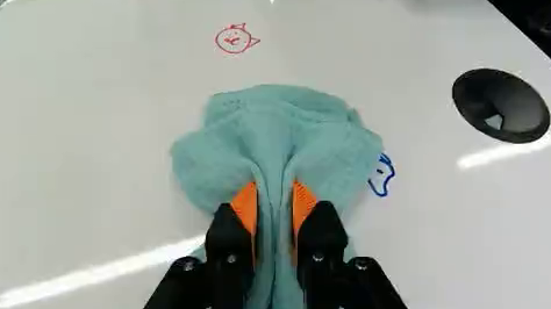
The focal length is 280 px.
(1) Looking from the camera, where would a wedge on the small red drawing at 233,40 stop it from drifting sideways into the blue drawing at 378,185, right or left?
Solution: Right.
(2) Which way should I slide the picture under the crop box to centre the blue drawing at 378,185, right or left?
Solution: Left.
